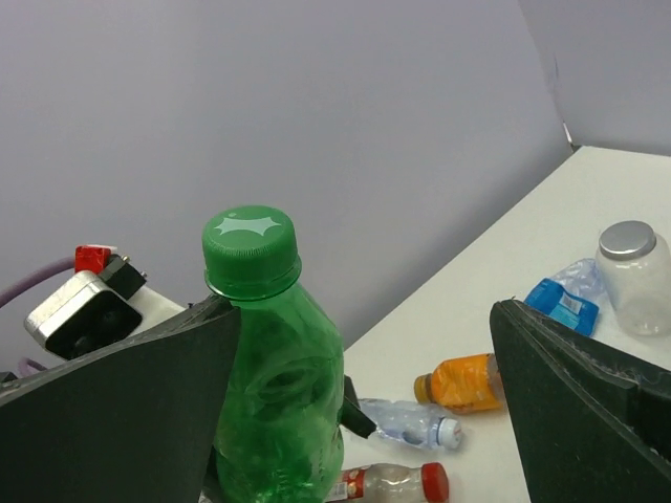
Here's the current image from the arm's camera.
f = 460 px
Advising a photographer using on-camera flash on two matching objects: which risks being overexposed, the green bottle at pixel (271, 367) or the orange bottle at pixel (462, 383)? the green bottle
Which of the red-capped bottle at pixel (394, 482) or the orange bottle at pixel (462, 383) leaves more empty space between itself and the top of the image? the red-capped bottle
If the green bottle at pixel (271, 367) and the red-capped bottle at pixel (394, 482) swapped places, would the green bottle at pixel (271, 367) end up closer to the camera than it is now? no
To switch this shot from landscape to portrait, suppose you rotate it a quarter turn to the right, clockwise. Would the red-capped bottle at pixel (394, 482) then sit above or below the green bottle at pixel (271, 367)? below
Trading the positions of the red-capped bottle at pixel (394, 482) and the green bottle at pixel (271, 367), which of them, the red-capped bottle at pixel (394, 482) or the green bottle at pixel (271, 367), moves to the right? the green bottle
